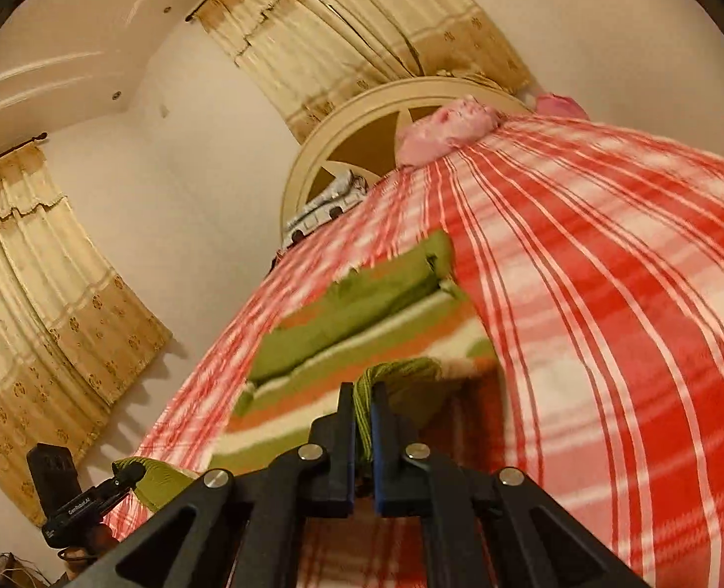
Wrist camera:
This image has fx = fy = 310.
Q1. Range to point [403, 139]?
A1. ~1.636 metres

Q2. What depth does the camera see point [490, 453] at?
A2. ~0.181 metres

Q3. camera to point [494, 351] longer than camera to point [229, 156]?
A3. No

Q4. Estimate depth: point [569, 349].
A4. ~0.202 metres

Q5. Point [211, 207] — depth?
A5. ~2.283 metres

Q6. How far does the camera sit from point [193, 423]?
A6. ~0.592 metres

Q7. If you stretched a string from point [229, 156] straight to point [211, 207], how long would it be?
A7. ~0.477 metres

